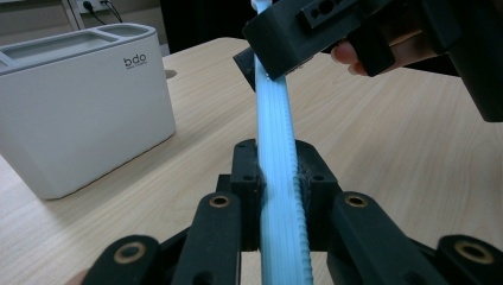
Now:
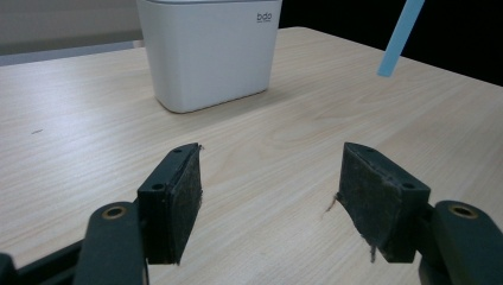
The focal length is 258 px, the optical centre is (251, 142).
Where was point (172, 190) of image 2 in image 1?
on the gripper
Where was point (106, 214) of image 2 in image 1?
on the gripper
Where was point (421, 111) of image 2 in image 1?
[348, 120]
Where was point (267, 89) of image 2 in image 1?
[175, 133]
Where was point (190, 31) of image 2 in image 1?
[24, 106]
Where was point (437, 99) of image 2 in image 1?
[363, 100]
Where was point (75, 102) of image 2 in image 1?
out of view
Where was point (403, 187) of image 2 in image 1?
on the gripper
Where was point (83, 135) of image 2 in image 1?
out of view
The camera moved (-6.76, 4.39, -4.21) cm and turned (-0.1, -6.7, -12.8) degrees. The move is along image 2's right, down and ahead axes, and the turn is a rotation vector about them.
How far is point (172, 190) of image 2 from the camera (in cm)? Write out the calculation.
Match in image 1: it moves with the camera, so can't triangulate
Depth ≈ 7.0 cm
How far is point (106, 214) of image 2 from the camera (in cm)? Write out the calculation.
Match in image 1: it moves with the camera, so can't triangulate
Depth ≈ 6.6 cm
